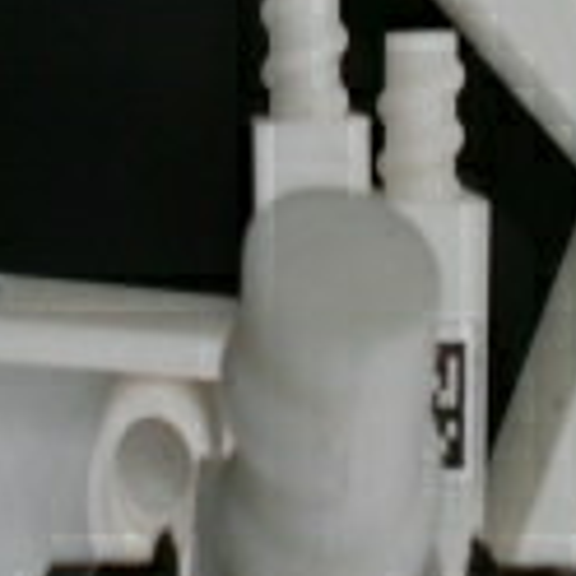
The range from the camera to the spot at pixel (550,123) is 21.6 cm.
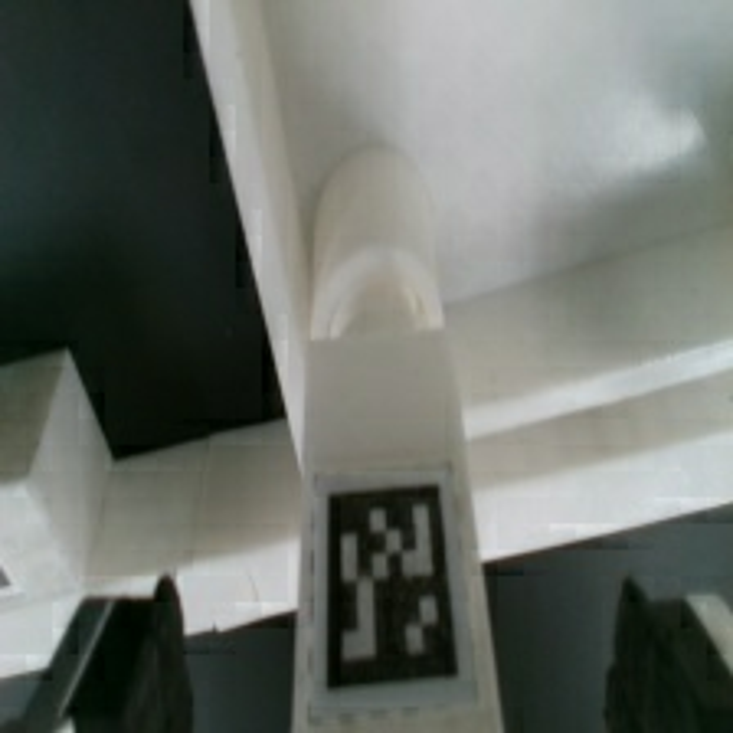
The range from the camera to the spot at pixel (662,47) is 12.8 cm.
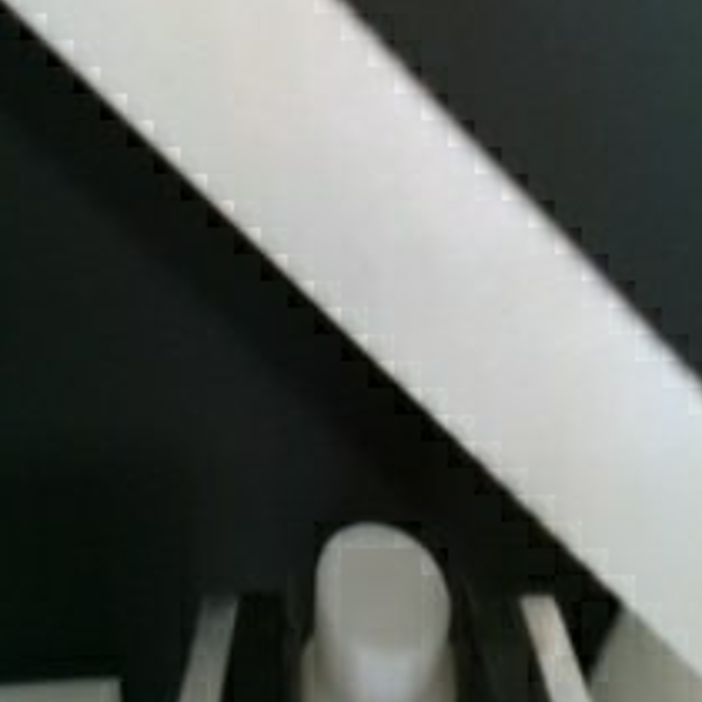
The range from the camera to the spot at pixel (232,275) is 10.6 cm.
